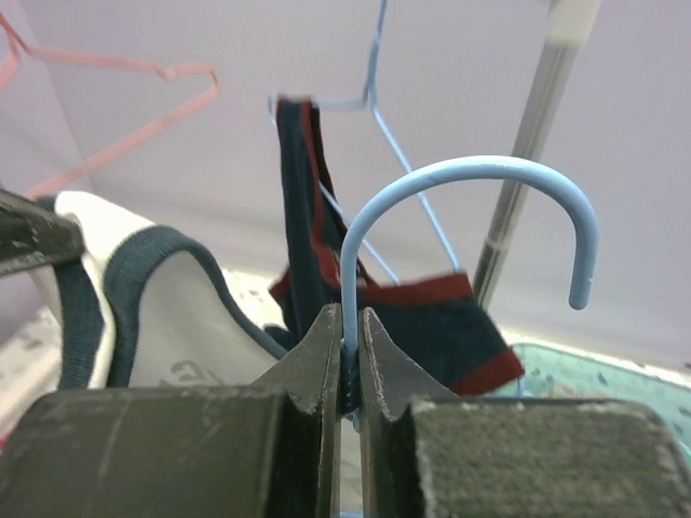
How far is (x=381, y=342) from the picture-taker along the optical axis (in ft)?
0.344

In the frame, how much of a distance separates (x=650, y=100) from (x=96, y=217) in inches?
22.87

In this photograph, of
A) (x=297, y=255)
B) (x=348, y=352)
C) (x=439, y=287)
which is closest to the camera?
(x=348, y=352)

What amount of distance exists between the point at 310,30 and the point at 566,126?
34.8 centimetres

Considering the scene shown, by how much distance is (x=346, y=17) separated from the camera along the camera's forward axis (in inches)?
20.47

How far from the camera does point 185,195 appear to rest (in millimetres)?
777

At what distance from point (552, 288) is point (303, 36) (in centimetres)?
54.3

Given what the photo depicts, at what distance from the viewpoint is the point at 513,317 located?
768 mm

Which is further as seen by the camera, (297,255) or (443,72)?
(443,72)

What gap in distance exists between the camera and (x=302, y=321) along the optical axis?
52.1 cm

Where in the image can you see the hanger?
(475, 166)

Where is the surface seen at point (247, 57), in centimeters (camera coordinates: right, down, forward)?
(-14.7, -28.8, 58.4)

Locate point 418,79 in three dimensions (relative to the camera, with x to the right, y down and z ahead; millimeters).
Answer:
(83, -240, 545)

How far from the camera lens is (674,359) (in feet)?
2.423

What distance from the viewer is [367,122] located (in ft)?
1.971

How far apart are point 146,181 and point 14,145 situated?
19.5 centimetres

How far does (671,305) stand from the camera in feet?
2.193

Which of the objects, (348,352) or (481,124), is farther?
(481,124)
